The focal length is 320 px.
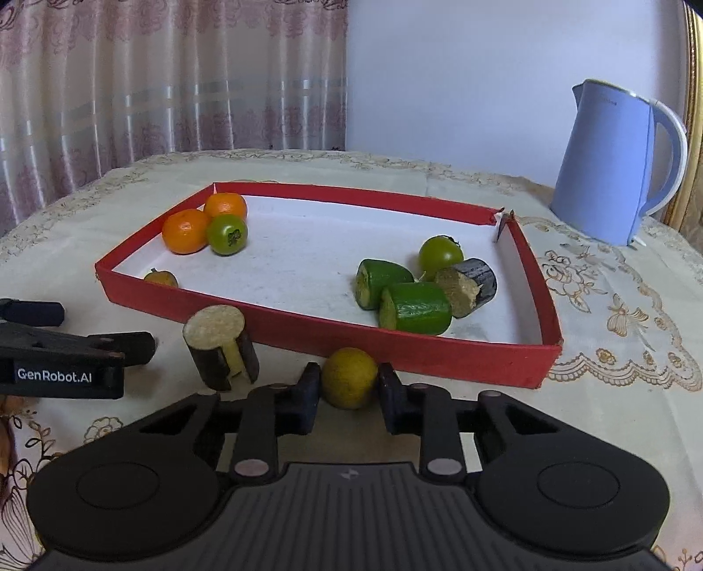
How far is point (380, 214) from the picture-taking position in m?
0.315

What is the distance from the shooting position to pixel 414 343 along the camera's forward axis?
0.154 metres

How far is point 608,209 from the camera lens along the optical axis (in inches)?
13.34

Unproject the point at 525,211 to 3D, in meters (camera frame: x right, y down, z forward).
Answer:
(0.248, -0.112, 0.404)

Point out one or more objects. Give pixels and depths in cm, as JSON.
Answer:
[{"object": "cut cylinder", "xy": [220, 351], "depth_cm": 14.4}, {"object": "tablecloth", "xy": [614, 395], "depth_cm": 15.3}, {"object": "yellow fruit", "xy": [349, 377], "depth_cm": 14.3}, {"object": "red tray", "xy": [395, 347], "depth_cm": 16.0}]

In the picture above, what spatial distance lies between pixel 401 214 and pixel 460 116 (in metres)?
0.907

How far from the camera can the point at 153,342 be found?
167mm

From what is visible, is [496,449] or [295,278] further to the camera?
[295,278]

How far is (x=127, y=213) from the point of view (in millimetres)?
358

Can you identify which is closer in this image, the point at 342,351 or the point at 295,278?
the point at 342,351

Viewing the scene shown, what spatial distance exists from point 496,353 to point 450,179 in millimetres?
414

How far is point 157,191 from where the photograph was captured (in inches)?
16.86

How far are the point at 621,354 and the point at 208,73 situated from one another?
3.733ft

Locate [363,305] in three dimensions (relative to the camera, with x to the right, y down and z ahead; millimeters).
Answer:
(10, 9, 214)

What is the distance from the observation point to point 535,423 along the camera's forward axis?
0.071 meters

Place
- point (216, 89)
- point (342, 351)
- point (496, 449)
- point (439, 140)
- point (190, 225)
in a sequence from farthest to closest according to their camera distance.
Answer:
1. point (439, 140)
2. point (216, 89)
3. point (190, 225)
4. point (342, 351)
5. point (496, 449)

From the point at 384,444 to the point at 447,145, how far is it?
3.735ft

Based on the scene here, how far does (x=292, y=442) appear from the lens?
5.43 inches
